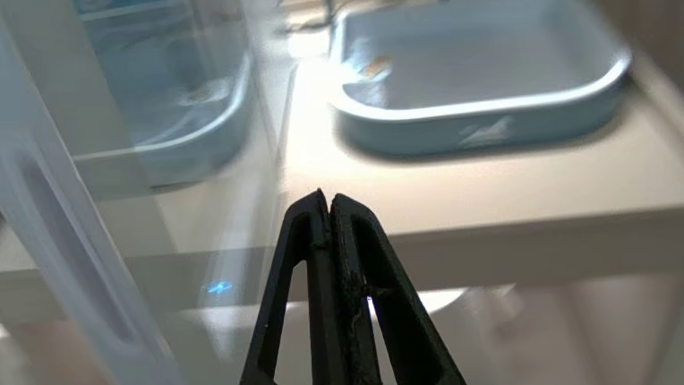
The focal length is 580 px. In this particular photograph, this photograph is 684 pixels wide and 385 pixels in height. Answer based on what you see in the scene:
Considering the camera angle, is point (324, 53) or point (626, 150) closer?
point (626, 150)

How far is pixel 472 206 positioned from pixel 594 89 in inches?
7.45

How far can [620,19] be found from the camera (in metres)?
1.180

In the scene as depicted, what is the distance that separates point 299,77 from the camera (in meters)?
0.883

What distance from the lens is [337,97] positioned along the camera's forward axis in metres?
0.730

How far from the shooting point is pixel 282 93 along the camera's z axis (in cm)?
77.9

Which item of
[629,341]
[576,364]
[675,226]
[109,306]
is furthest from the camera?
[576,364]

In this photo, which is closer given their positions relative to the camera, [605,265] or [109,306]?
[109,306]

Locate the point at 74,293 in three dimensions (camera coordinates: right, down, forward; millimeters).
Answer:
(-125, 47, 255)

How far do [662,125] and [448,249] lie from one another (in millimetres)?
274

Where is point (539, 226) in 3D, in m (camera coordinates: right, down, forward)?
(0.192, 0.036, 0.595)

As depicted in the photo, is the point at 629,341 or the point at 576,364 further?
the point at 576,364

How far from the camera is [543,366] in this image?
101.9 centimetres

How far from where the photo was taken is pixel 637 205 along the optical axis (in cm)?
59.0

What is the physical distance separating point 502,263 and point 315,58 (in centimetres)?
46.4

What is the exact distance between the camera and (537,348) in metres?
1.049

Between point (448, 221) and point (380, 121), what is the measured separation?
15.3 centimetres

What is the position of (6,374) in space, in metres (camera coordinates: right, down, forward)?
(-0.583, 0.315, 0.922)

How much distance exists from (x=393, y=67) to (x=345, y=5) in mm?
258

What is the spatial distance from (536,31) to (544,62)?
0.093 meters

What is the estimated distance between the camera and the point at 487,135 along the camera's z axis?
68.1 centimetres

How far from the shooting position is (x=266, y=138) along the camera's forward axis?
660mm

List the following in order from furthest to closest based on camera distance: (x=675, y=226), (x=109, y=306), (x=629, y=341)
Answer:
(x=629, y=341) > (x=675, y=226) > (x=109, y=306)
